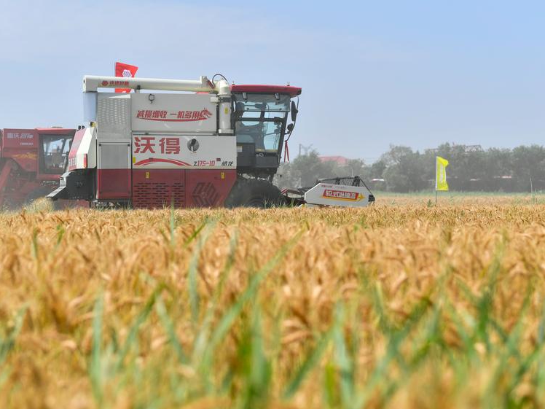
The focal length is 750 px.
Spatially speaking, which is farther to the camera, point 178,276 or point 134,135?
point 134,135

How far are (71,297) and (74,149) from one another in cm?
1658

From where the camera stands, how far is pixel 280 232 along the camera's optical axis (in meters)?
4.12

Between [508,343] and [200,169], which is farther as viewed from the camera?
[200,169]

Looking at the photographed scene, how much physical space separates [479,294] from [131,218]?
22.9 feet

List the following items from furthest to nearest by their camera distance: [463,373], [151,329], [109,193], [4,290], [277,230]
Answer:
[109,193]
[277,230]
[4,290]
[151,329]
[463,373]

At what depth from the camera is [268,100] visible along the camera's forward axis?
17174 millimetres

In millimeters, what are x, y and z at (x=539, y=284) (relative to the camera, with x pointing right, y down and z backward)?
(930, 279, -2646)

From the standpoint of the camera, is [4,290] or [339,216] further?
[339,216]

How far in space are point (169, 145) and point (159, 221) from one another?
9.54 meters

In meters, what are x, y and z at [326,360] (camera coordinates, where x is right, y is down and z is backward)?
(0.12, 0.35, -1.70)

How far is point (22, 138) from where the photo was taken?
84.1 feet

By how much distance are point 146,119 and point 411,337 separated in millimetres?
15063

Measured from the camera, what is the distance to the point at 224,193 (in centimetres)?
1684

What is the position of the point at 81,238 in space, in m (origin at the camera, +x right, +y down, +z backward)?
(-1.07, 0.19, -4.21)

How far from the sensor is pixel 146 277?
7.92ft

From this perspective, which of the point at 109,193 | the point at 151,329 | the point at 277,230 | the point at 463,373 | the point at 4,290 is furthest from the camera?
the point at 109,193

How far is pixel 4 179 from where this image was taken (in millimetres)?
25153

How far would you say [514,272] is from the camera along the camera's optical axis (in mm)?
2414

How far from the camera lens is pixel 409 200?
48.2 metres

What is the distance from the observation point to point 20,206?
2524 cm

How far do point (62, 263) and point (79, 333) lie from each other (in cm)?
90

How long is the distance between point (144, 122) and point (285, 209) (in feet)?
14.7
